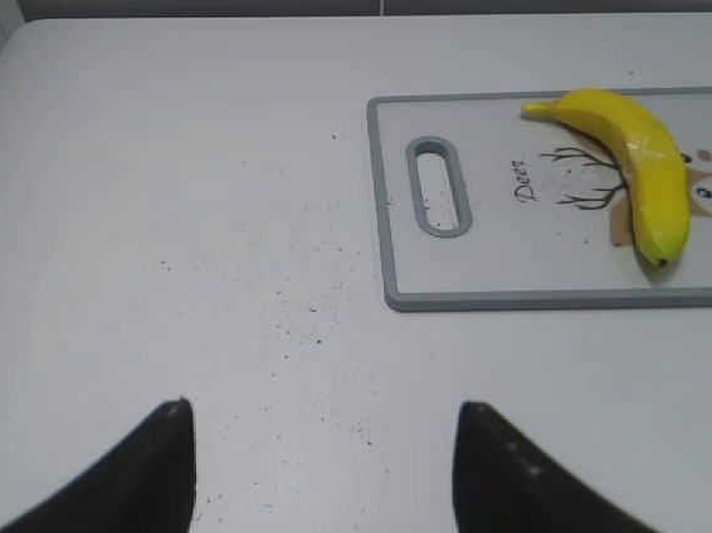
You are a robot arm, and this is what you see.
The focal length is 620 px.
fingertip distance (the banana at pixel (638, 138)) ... 42 centimetres
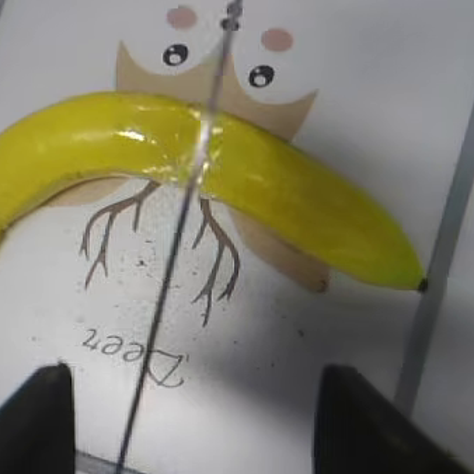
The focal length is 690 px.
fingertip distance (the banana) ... 16 centimetres
